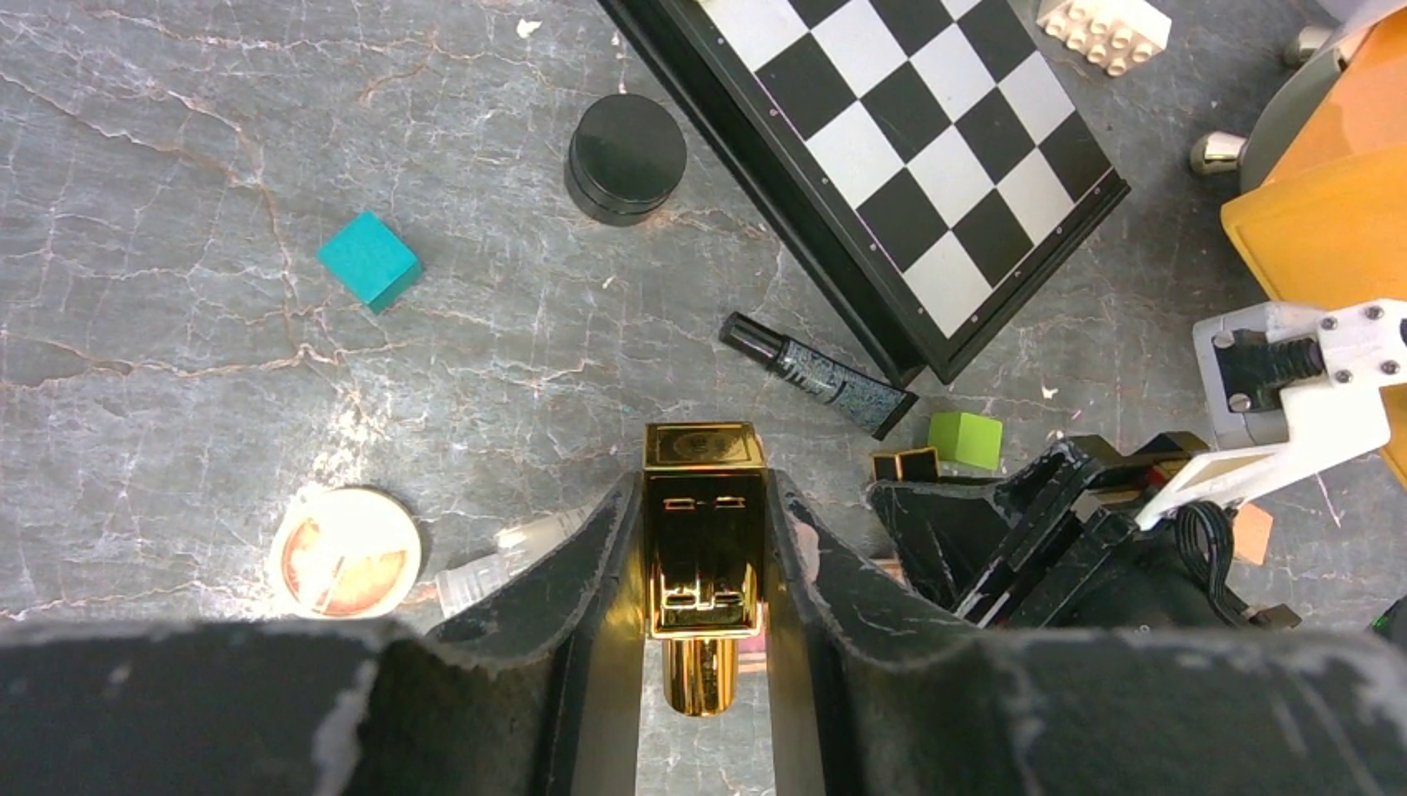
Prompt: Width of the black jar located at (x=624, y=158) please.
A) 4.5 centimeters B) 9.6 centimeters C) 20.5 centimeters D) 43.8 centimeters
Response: A

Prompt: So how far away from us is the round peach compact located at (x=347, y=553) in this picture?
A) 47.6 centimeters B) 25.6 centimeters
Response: B

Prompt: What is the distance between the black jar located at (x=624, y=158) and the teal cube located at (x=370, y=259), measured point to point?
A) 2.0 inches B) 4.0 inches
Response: B

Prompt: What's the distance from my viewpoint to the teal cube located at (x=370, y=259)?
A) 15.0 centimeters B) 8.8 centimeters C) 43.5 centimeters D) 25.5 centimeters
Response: D

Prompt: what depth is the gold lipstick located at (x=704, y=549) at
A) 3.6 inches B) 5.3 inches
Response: B

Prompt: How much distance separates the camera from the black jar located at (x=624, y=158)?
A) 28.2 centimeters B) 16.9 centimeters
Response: A

